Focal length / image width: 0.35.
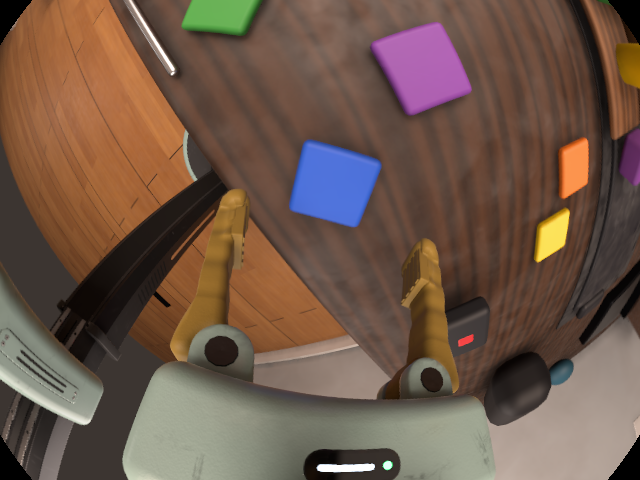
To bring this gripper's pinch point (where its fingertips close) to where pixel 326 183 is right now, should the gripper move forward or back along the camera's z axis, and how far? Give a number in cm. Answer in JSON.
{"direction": "forward", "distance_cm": 2.8}

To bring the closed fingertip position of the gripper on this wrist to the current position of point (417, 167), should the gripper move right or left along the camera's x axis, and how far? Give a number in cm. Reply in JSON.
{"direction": "right", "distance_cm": 7.0}

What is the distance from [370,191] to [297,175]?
0.056 m

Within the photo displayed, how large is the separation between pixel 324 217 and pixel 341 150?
0.055m

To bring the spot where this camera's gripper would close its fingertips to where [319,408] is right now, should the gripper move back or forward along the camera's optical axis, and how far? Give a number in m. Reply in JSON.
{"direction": "back", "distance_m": 0.099}

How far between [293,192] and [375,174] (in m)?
0.064

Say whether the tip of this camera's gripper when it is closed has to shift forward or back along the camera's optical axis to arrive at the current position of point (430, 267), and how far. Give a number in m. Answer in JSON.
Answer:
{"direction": "back", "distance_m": 0.023}

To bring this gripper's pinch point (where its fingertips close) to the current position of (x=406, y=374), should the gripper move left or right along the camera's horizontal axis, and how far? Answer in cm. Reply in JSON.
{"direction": "right", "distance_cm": 2.0}

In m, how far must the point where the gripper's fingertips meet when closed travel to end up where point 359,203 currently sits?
0.048

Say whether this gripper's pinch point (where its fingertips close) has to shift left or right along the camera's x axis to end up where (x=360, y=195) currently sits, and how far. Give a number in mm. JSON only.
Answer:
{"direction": "right", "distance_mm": 23}

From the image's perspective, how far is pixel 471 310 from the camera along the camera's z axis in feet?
0.608

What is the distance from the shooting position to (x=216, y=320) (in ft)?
0.198

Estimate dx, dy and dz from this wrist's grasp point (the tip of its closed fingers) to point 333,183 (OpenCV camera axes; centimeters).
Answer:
(0.2, -3.7, 2.8)

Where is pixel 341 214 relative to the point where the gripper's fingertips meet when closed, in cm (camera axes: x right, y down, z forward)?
(0.9, -1.6, 4.2)

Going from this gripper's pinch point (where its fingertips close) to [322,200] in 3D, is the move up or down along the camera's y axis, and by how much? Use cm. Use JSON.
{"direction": "up", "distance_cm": 2.6}

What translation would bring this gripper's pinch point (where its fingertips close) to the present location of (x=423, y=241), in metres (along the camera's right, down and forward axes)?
(0.055, 0.005, -0.010)

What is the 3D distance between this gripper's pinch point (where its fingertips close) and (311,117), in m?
0.086

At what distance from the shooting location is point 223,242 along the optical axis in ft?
0.291

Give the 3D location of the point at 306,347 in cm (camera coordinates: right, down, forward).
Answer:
(-10.7, 85.0, 164.7)

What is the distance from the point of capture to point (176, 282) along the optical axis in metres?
1.390
